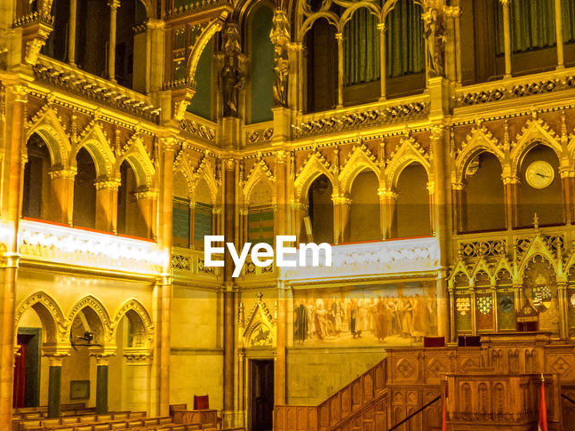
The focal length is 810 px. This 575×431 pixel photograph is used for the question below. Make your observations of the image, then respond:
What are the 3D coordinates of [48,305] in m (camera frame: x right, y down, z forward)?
(-5.15, 1.95, 17.76)

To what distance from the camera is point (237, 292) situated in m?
21.9

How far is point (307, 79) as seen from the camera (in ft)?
74.3

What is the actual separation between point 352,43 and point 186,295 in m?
8.19

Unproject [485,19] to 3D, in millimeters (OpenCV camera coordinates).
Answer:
(5080, -4997, 20541)

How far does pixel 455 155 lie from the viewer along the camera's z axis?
64.1 ft

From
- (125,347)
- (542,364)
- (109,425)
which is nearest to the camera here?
(542,364)

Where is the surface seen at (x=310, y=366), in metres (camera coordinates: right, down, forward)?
(0.60, 3.88, 20.52)

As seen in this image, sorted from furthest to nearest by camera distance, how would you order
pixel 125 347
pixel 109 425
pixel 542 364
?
pixel 125 347
pixel 109 425
pixel 542 364

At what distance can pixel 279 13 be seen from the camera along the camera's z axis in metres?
22.1

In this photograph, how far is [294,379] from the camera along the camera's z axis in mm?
20639

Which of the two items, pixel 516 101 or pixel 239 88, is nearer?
pixel 516 101

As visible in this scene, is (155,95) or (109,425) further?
(155,95)

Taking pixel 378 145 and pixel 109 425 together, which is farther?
pixel 378 145

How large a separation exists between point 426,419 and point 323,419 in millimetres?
2637

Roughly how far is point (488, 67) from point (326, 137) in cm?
452

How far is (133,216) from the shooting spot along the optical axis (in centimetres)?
2142

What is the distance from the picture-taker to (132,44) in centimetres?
2141

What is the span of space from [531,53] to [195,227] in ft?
31.9

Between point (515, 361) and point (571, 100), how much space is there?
23.0 feet

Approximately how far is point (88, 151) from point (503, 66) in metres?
10.5

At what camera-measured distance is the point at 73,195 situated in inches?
763

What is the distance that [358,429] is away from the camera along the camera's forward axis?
1662cm
